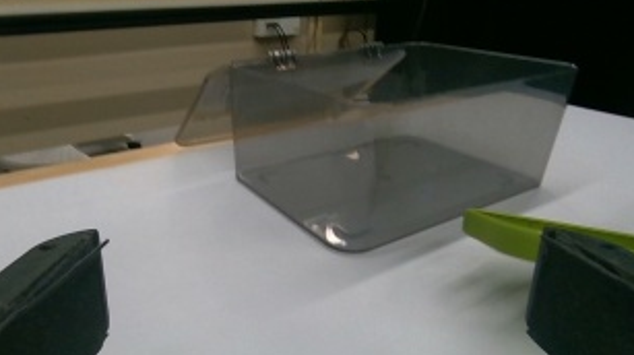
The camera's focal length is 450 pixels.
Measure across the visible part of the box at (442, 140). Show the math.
Physical size ≈ 25.1 cm
Edges: (237, 161), (555, 129)
Apparent size = √((555 − 237)² + (161 − 129)²) = 320 px
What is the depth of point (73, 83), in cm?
133.1
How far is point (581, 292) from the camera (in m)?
0.070
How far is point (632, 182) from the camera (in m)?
0.387
